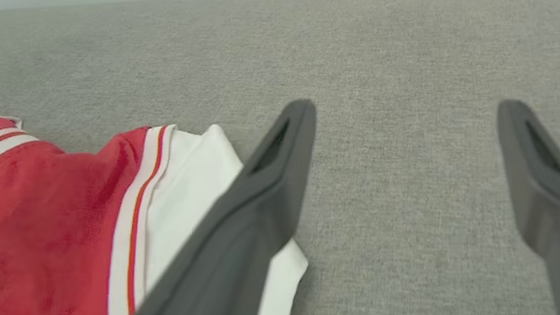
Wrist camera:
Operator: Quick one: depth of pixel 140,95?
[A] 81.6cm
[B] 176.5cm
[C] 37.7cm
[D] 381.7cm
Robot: C
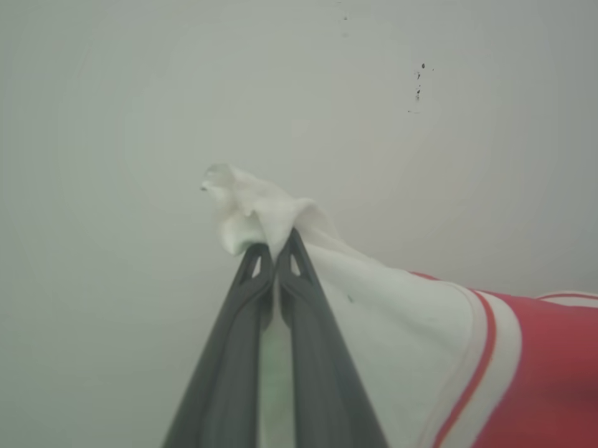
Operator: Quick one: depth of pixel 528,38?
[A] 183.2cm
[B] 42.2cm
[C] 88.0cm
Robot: B
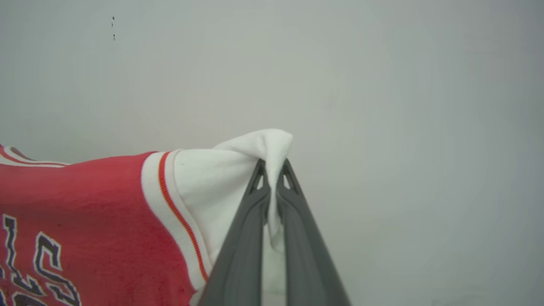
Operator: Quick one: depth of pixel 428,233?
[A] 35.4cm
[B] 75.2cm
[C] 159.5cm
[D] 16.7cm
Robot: A
